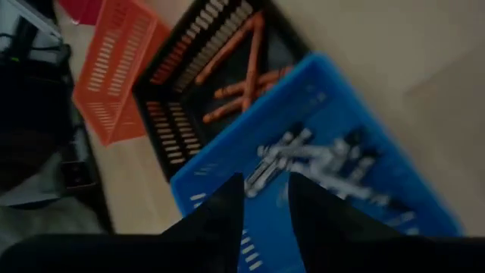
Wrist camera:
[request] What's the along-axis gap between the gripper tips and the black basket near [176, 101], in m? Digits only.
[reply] 0.170
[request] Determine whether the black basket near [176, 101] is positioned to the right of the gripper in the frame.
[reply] Nope.
